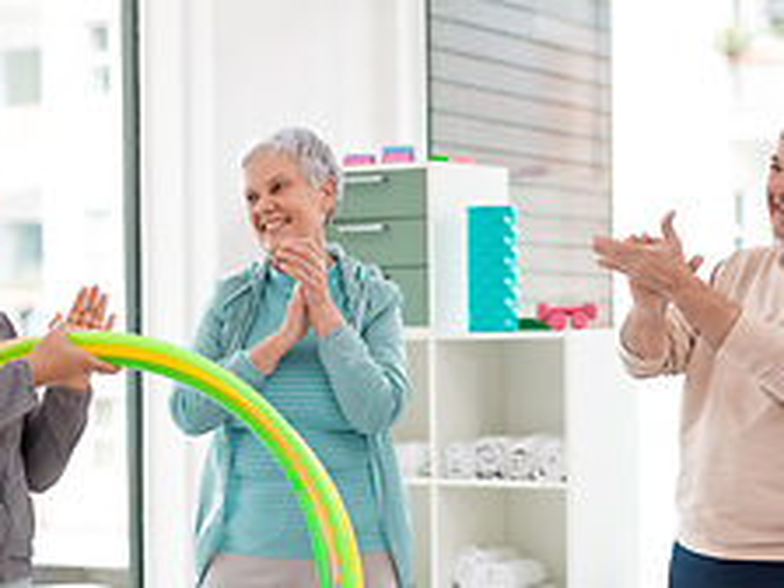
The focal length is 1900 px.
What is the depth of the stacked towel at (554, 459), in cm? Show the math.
Opposite edges: (550, 435), (552, 483)
Actual size ≈ 12.5 cm
Size in pixels = √((552 − 550)² + (483 − 435)²) = 48 px
Distance = focal length × actual size ÷ size in pixels = 1900 × 12.5 ÷ 48 = 494.8 cm
